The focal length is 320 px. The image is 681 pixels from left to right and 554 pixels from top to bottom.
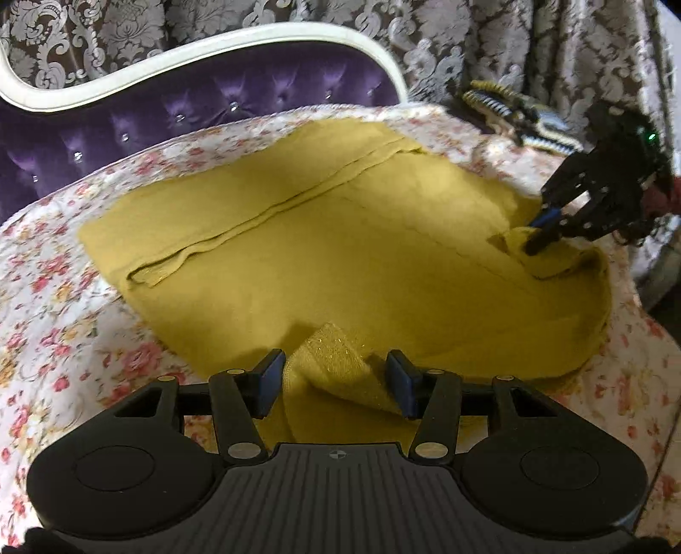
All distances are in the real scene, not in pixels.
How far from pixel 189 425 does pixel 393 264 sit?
0.570ft

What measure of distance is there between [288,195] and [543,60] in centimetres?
79.8

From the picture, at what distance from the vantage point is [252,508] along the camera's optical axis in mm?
41

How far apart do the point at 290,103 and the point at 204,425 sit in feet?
1.827

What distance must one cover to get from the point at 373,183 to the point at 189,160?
265 mm

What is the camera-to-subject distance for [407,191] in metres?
0.326

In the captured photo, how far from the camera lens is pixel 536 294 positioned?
0.215 meters

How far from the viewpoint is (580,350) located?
15.9cm

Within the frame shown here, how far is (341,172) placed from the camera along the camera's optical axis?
13.63 inches

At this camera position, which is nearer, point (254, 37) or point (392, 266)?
point (392, 266)

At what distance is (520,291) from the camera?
217mm

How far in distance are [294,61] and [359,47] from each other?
164 millimetres

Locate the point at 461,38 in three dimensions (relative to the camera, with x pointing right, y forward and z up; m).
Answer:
(0.314, 0.564, 0.613)

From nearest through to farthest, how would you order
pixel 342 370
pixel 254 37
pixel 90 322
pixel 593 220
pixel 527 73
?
pixel 342 370 < pixel 90 322 < pixel 593 220 < pixel 254 37 < pixel 527 73

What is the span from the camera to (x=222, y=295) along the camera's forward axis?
0.198 m

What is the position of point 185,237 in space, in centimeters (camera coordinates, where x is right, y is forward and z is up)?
(-12.4, 23.9, 3.8)

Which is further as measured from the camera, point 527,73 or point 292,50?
point 527,73

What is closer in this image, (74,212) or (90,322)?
(90,322)

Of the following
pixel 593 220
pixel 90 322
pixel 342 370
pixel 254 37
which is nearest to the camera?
pixel 342 370

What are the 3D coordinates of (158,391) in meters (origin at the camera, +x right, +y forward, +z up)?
(-0.055, 0.082, -0.033)

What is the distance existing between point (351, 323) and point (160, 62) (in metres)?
0.547

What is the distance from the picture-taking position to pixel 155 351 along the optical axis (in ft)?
0.546

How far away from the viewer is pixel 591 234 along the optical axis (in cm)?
22.2
